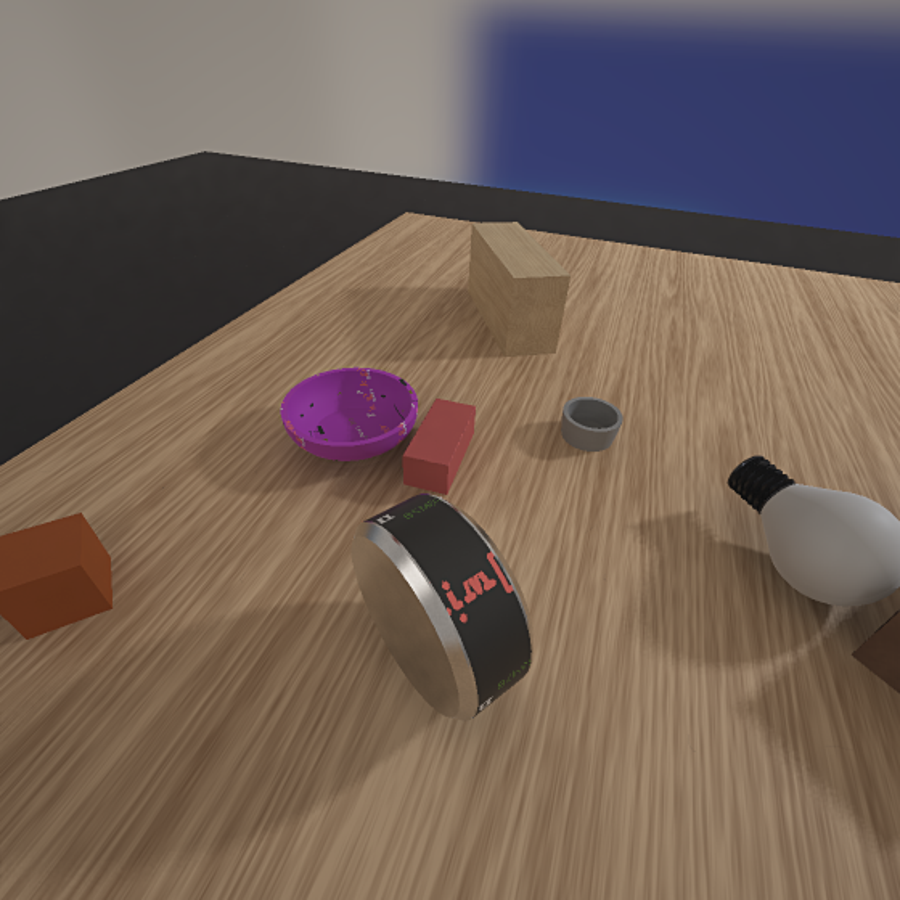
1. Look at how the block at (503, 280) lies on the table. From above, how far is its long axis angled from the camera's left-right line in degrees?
79°
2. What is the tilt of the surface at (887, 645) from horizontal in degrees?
90°
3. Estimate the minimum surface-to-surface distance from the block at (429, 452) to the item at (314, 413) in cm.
0.5 cm
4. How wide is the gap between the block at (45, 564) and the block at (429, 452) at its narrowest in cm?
16.2 cm
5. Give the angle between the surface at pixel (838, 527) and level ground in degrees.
36°
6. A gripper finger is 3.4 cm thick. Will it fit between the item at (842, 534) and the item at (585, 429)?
yep
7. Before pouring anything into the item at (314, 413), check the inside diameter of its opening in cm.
8.2 cm
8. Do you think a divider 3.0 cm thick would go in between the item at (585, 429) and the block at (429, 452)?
yep
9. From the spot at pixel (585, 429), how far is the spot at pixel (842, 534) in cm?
14.7 cm
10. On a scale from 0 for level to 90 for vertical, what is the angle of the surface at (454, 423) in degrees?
0°
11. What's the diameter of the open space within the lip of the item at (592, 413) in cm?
3.5 cm
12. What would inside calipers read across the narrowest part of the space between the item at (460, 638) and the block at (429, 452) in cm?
6.4 cm
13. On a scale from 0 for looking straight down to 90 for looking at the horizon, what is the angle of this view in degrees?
50°
